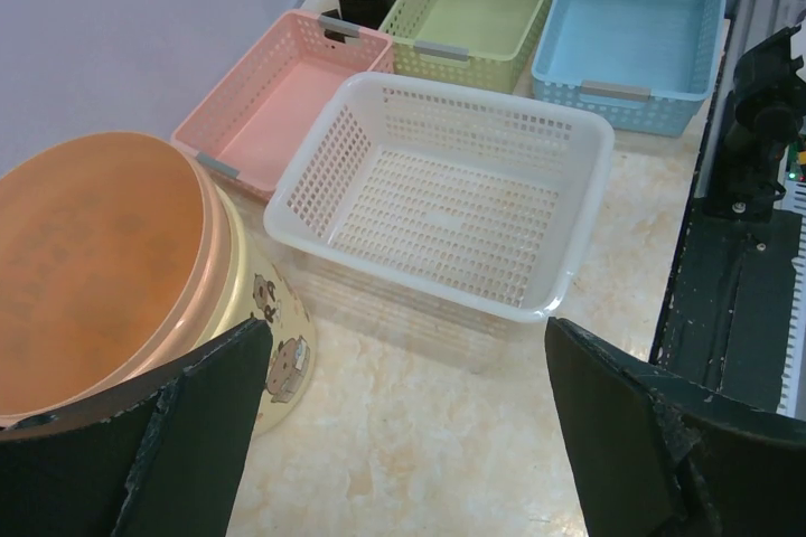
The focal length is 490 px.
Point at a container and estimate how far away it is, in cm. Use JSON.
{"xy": [244, 129], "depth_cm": 77.5}
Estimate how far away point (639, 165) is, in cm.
62.3
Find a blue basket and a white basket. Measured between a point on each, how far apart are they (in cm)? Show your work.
Blue basket: pixel (629, 50), depth ~ 70.5 cm
White basket: pixel (441, 184), depth ~ 66.5 cm
Difference across the image ~ 34.6 cm
Depth difference = 70.5 - 66.5 = 4.0 cm
Straight-line distance = sqrt(difference across the image**2 + depth difference**2) = sqrt(34.6**2 + 4.0**2) = 34.8 cm
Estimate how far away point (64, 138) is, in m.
0.607
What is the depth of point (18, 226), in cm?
42.2
